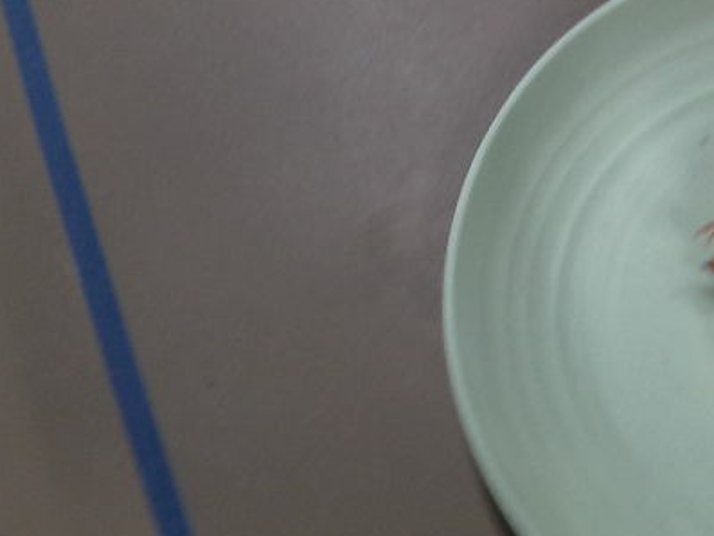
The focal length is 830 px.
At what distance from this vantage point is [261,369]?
25.8 cm

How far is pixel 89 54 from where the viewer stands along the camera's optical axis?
30.3 cm

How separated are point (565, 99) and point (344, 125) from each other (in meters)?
0.072

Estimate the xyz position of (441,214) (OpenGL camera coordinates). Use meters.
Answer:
(0.027, 0.017, -0.261)

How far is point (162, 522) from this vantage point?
0.257 metres

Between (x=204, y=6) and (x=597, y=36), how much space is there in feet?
0.444

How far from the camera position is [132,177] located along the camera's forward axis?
0.938 ft

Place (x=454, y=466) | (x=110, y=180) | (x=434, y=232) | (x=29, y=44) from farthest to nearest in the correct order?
(x=29, y=44), (x=110, y=180), (x=434, y=232), (x=454, y=466)

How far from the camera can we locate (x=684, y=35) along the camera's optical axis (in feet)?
0.819

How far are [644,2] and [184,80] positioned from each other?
15.1 centimetres

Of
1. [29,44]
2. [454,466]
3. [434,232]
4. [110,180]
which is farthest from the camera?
[29,44]

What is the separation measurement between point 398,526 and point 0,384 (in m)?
0.140

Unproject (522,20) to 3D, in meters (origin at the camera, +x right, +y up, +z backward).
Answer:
(0.054, 0.081, -0.275)

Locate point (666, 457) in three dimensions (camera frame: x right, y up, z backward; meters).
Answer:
(0.087, -0.054, -0.225)

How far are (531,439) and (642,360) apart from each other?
4.0 centimetres

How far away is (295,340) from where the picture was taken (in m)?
0.259

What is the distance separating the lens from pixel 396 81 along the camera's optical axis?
0.910ft

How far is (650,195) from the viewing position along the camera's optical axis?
249 millimetres

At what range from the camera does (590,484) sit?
0.747 ft

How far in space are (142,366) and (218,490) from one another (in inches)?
1.88

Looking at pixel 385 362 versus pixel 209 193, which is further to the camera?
pixel 209 193

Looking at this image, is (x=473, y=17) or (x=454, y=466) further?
(x=473, y=17)
